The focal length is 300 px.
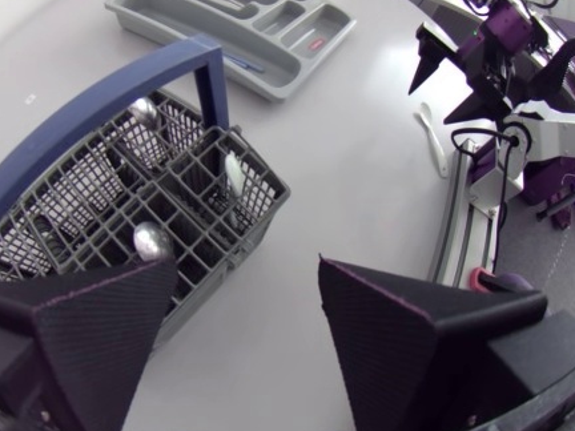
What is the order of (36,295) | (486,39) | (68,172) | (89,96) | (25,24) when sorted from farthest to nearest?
(25,24), (486,39), (68,172), (89,96), (36,295)

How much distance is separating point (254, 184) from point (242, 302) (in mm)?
132

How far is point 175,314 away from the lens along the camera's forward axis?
171 mm

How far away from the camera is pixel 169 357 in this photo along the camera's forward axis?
257 millimetres

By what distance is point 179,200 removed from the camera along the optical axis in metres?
0.20

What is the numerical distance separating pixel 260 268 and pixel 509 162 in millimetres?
324

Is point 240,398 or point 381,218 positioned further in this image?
point 381,218

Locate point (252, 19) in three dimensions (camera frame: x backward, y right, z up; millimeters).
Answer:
(-381, -48, 293)

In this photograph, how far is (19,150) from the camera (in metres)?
0.08

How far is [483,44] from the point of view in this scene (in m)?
0.24

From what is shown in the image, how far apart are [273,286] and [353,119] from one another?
0.838 feet

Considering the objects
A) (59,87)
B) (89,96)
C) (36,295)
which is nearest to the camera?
(36,295)

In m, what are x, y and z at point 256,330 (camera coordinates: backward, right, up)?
(-0.285, -0.029, -0.115)

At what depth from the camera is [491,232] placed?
0.34 metres

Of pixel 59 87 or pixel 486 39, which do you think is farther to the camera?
pixel 59 87

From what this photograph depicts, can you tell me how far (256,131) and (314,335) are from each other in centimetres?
25.0

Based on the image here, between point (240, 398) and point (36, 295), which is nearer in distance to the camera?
point (36, 295)

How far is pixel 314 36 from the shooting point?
0.46m

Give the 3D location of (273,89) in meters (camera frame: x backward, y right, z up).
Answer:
(-0.351, -0.016, 0.155)

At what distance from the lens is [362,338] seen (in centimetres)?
7.4

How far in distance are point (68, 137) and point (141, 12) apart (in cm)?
48.6

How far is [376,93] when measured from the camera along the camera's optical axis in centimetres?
43.5

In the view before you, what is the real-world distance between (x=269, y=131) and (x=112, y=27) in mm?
360
